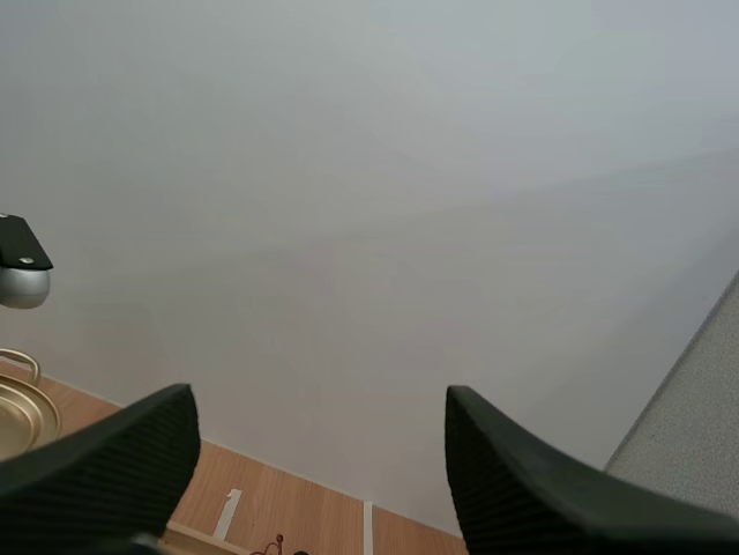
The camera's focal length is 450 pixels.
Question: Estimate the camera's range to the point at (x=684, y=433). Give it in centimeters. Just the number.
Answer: 50.9

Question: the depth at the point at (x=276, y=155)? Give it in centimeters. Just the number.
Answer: 45.9

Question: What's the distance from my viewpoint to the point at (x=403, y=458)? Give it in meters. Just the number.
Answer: 0.566

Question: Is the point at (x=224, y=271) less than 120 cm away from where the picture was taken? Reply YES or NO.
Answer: YES.

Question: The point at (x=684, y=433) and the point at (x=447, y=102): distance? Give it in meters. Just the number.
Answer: 0.457

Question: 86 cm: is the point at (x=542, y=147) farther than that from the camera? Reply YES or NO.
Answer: NO.

